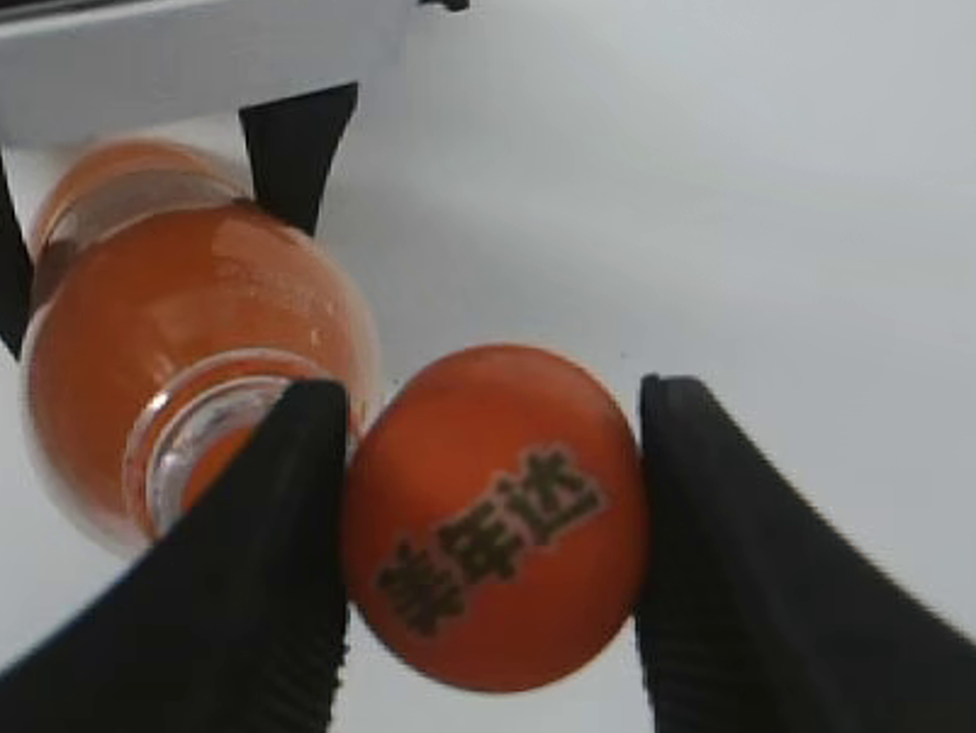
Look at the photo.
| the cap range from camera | 104 mm |
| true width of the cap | 27 mm |
